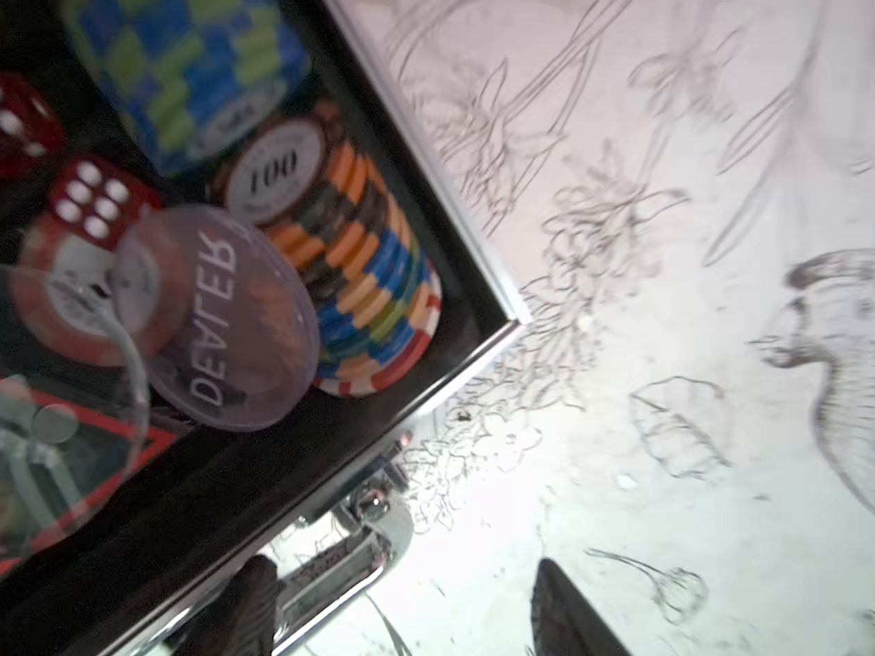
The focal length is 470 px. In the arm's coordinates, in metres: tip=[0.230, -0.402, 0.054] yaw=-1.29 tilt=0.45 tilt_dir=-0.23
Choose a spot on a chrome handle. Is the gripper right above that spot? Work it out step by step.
Chrome handle: at (352, 562)
Where the gripper would land: (371, 489)
Offset right in the picture: about -0.005 m
Offset up in the picture: about -0.022 m
Picture right, in the arm's axes = (cos(yaw), sin(yaw)) = (cos(-1.29), sin(-1.29)) = (0.277, -0.961)
Picture up, in the arm's axes = (-sin(yaw), cos(yaw)) = (0.961, 0.277)
Move = offset right * picture right + offset up * picture up = -0.005 * (0.277, -0.961) + (-0.022) * (0.961, 0.277) = (-0.023, -0.001) m
Target = tip + move = (0.230, -0.402) + (-0.023, -0.001) = (0.207, -0.403) m
Length of the move = sqrt((-0.023)^2 + (-0.001)^2) = 0.023 m
Lined up (within 0.02 m)? 0.023 >= 0.02, so no
